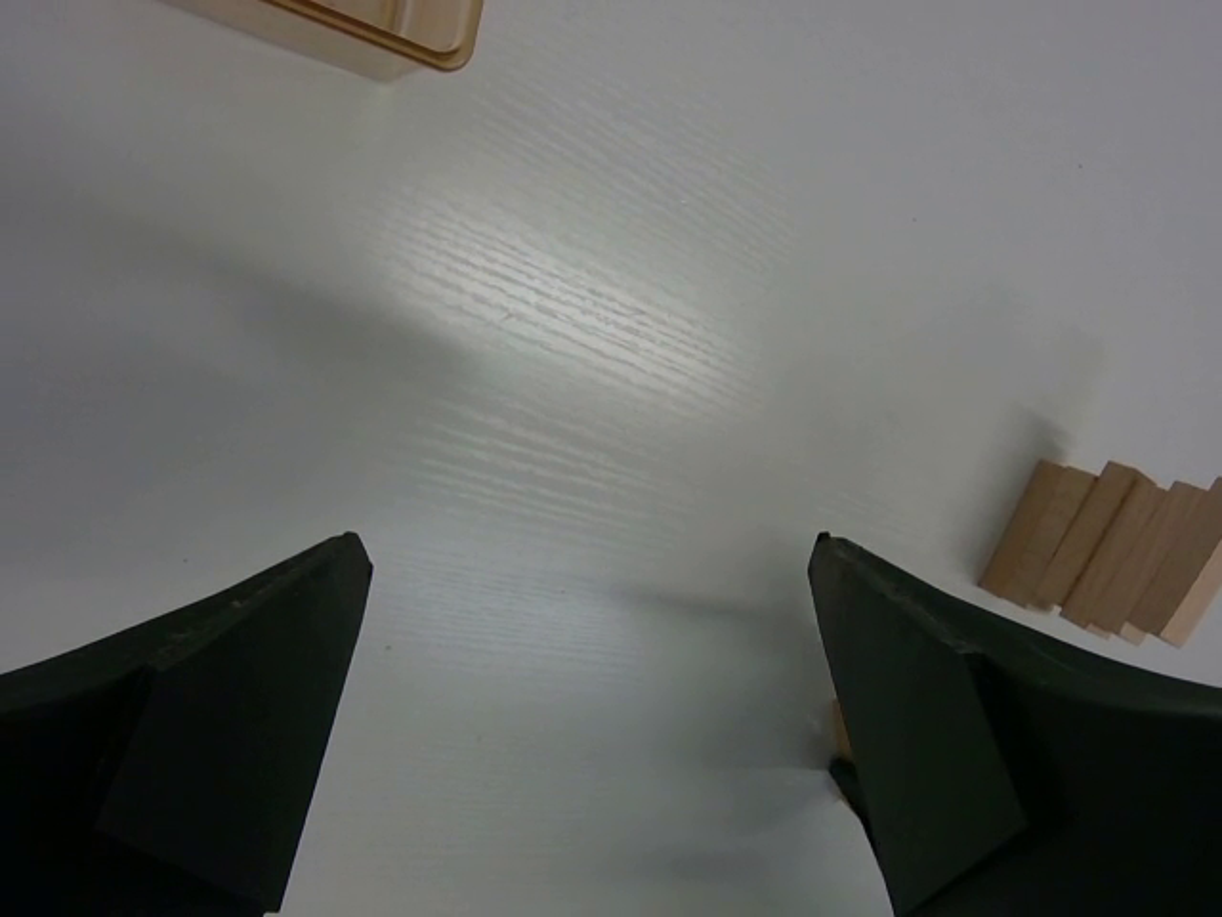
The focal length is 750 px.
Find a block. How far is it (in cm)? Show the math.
Pixel: (1117, 478)
Opposite edges: (1042, 604), (1125, 466)
Size in the image = sqrt((1125 - 1042)**2 + (604 - 466)**2) = 161 px
Real size ~ 7.6 cm
Depth = focal length * real size / size in the image = 750 * 7.6 / 161 = 35.4 cm
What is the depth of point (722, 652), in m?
0.326
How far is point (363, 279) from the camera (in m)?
0.216
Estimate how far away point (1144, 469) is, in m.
0.429
